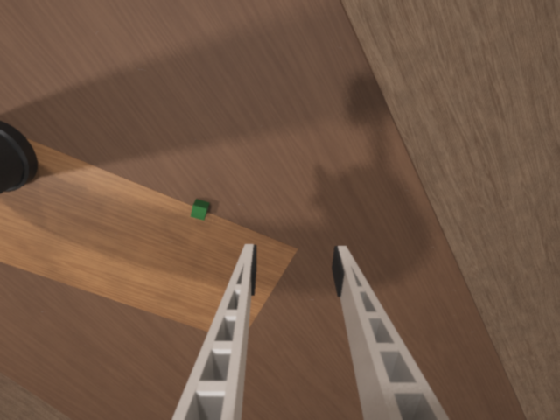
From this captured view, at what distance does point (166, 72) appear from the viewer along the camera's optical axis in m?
0.382

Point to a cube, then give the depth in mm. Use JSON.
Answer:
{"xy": [199, 209], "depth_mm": 444}

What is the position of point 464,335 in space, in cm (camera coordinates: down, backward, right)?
(20.9, -57.2, 30.7)

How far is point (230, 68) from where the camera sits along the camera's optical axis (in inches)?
14.92

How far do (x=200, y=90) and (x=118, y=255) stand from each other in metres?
0.276

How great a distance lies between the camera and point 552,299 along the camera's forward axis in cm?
167.2

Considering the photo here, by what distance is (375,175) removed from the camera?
1.434ft

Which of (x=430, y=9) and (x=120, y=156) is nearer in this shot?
(x=120, y=156)

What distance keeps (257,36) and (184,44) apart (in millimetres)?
79

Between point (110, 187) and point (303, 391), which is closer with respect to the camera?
point (110, 187)

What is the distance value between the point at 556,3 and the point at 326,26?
3.901 feet

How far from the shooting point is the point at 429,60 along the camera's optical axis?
116.9cm

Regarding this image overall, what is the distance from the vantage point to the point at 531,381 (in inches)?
77.49

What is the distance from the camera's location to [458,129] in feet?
4.197

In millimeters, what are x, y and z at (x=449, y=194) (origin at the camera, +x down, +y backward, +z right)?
(-63, -1410, 694)

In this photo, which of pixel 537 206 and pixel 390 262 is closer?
pixel 390 262

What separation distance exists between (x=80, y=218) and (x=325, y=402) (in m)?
0.550

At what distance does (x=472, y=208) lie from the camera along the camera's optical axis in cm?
143.9
